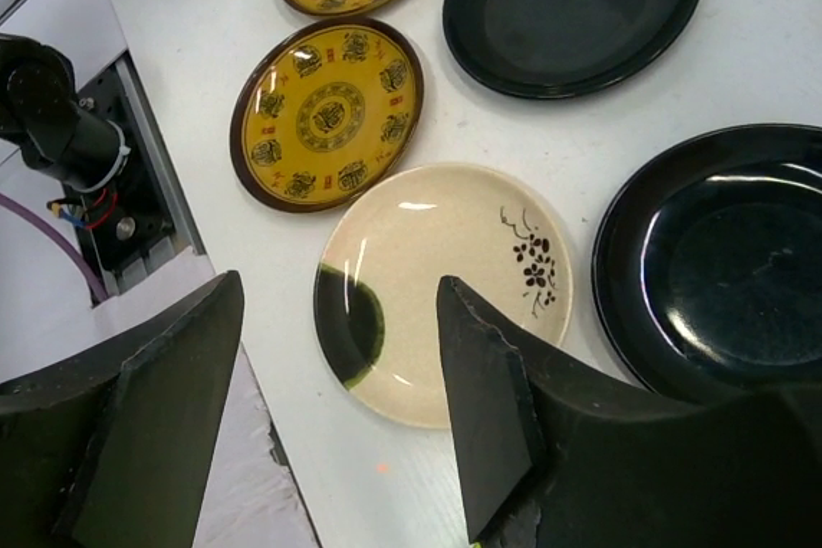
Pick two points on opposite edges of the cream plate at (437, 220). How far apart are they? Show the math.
Real size: about 15.2 cm
Edges: (330, 365), (545, 208)
Size in the image = sqrt((545 - 330)^2 + (365 - 208)^2) = 266 px
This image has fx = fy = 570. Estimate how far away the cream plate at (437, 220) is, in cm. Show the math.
Distance from the camera = focal length * real size / size in the image = 570 * 15.2 / 266 = 32.6 cm
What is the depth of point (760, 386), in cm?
24.9
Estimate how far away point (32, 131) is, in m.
0.394
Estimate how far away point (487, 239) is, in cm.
32.9
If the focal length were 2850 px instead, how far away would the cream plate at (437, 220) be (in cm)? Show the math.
Distance from the camera = focal length * real size / size in the image = 2850 * 15.2 / 266 = 162.9 cm
